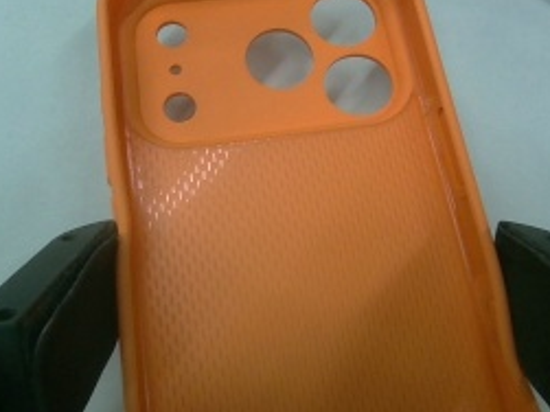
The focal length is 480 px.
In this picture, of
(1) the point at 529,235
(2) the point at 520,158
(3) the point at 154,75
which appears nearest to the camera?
(1) the point at 529,235

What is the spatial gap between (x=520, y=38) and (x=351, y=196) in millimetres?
86

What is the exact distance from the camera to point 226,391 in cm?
8.5

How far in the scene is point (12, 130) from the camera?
12.6cm

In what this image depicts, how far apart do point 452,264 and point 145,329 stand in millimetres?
59

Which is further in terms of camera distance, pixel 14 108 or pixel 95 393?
pixel 14 108

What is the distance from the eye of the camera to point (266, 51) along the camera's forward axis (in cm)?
11.6

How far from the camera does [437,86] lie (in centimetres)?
9.8

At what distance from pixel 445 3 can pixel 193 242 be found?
109 millimetres

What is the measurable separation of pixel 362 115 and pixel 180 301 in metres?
0.058

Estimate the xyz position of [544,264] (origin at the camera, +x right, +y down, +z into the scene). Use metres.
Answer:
(0.042, 0.009, 0.074)

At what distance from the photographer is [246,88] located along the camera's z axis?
105 millimetres

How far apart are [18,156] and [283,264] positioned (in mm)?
80

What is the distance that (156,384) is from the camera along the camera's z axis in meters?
0.084

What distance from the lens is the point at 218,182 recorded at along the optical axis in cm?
9.8

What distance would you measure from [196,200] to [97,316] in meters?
0.031

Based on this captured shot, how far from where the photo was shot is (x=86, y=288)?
0.241 ft

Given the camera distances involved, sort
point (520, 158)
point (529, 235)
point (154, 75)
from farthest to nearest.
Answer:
point (520, 158)
point (154, 75)
point (529, 235)

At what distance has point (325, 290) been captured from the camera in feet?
0.297

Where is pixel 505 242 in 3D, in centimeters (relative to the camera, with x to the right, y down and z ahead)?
(4.1, 0.6, 8.5)

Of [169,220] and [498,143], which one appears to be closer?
[169,220]

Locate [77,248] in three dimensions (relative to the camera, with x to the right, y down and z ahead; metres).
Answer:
(-0.032, 0.007, 0.077)

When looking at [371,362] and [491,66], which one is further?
[491,66]
